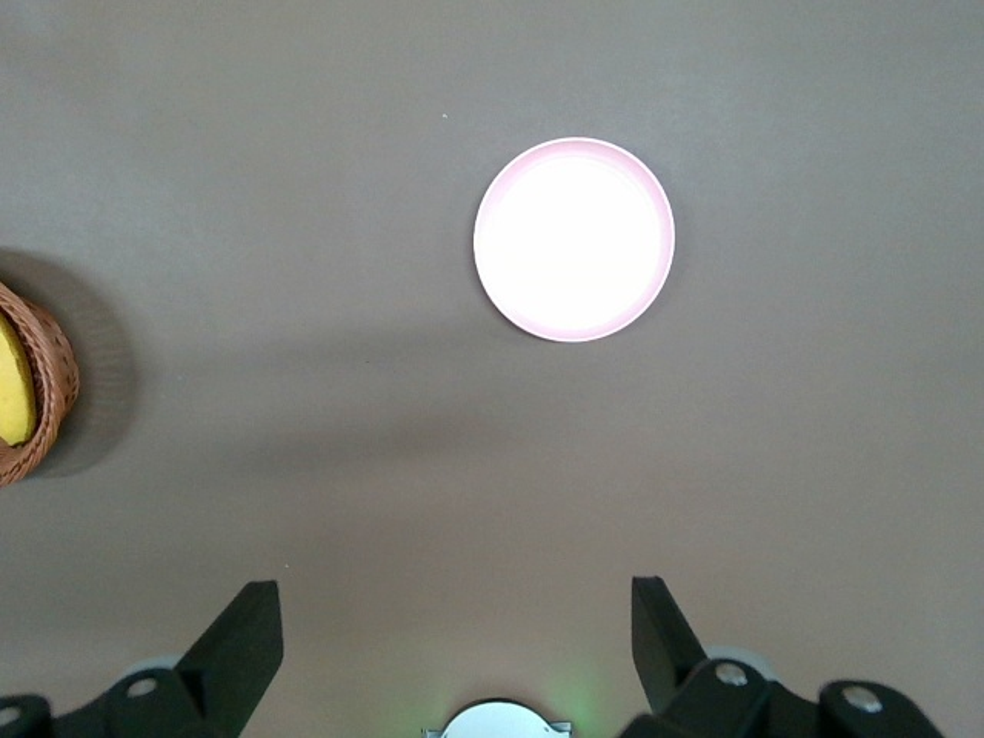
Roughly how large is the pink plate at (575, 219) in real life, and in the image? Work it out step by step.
Physical size ≈ 19.5 cm
Opposite edges: (502, 311), (645, 168)
Apparent size = √((645 - 502)² + (311 - 168)²) = 202 px
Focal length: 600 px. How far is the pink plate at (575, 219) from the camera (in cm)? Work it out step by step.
Distance from the camera = focal length × physical size / apparent size = 600 × 19.5 / 202 = 57.9 cm
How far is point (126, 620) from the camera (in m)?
0.709
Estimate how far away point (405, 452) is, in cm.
65.5
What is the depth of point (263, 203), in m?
0.600
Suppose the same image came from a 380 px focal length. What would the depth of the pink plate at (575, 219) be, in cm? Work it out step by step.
Distance from the camera = focal length × physical size / apparent size = 380 × 19.5 / 202 = 36.7 cm
